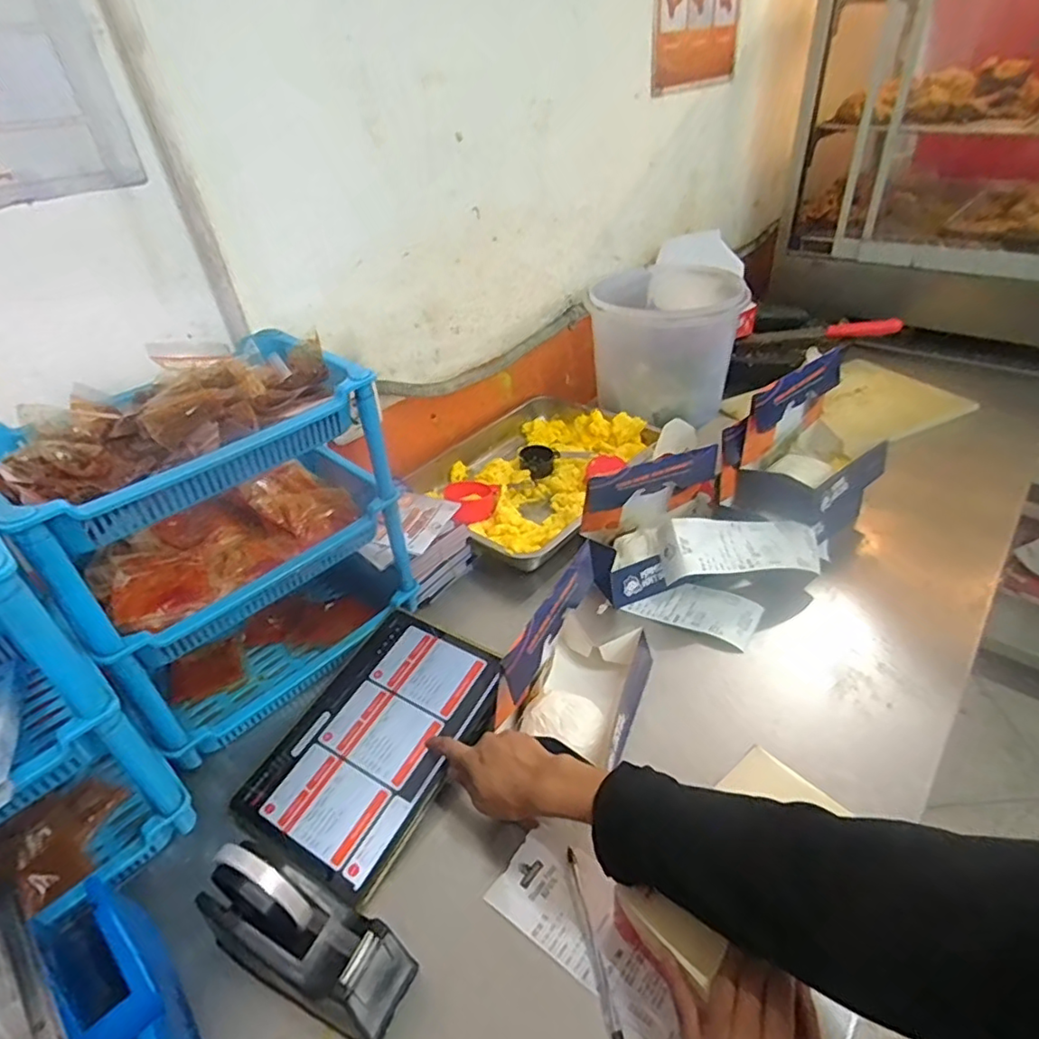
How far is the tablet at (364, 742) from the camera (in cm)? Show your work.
Edge pixels: (453, 636), (292, 863)
True size: about 27.4 cm
Size in the image = sqrt((453 - 292)^2 + (863 - 636)^2) = 278 px
Focal length: about 610 px
Distance = focal length * true size / size in the image = 610 * 27.4 / 278 = 60.1 cm
